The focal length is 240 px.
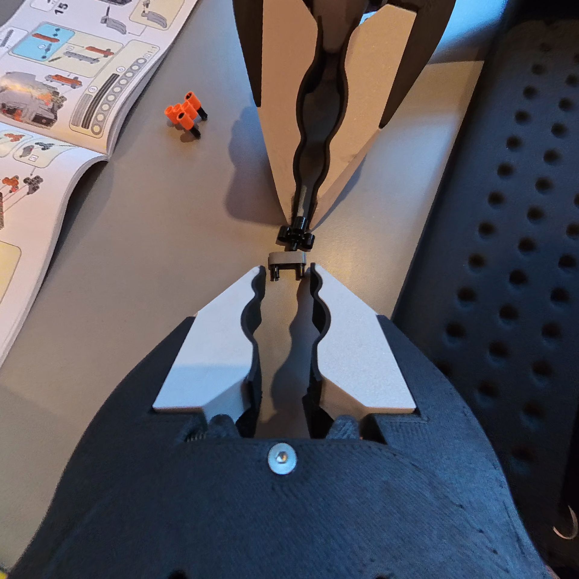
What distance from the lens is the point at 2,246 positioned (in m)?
0.149

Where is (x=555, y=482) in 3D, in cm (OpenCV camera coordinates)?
(12.8, 9.3, 11.7)

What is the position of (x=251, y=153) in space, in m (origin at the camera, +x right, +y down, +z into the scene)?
(-0.027, -0.097, 0.172)

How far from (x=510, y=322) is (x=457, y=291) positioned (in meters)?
0.031

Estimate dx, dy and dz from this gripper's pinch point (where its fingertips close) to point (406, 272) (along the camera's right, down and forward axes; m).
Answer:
(0.076, 0.003, 0.005)

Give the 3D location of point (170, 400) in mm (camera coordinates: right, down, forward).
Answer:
(-32, 30, 65)

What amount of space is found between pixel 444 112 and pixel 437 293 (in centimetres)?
14.5

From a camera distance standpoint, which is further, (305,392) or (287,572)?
(305,392)

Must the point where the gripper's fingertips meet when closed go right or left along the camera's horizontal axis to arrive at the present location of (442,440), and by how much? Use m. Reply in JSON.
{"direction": "right", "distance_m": 0.036}

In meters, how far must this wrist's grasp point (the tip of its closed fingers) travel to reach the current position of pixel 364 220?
0.061

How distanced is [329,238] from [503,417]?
13.4 centimetres

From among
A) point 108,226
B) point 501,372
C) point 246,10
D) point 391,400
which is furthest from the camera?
point 108,226

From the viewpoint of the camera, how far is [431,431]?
58 millimetres

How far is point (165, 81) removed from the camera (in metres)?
0.183

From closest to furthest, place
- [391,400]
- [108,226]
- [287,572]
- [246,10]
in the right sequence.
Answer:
[287,572] < [391,400] < [246,10] < [108,226]

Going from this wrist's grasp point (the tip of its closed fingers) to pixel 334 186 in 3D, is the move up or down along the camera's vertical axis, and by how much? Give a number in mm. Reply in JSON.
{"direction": "up", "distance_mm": 44}

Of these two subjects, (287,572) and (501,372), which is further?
(501,372)

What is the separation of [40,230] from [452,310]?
0.811 feet

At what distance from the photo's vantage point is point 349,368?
2.91 inches

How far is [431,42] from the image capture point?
0.341ft

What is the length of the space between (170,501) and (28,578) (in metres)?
0.023

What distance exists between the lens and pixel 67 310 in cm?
14.9

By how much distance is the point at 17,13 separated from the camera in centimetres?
19.0

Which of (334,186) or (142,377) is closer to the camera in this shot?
(142,377)

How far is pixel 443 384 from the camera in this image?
0.069 metres

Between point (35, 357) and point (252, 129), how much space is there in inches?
7.96

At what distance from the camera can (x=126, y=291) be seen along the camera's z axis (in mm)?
152
